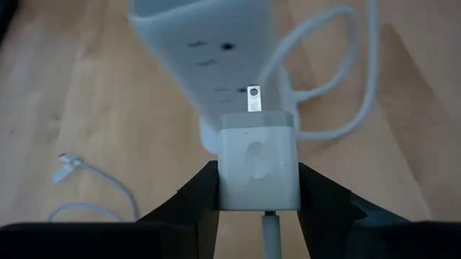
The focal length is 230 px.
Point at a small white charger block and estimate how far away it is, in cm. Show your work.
Position in the image: (258, 154)
Endpoints: (256, 112), (260, 210)
Span in pixels = sqrt((260 - 256)^2 + (210 - 112)^2) = 98 px
Physical span ≈ 3.7 cm
Depth = focal length * physical span / span in pixels = 230 * 3.7 / 98 = 8.7 cm
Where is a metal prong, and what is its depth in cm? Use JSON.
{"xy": [253, 97], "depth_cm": 10.2}
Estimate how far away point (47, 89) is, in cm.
32.2
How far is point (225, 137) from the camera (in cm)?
9.3
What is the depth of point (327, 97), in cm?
22.0
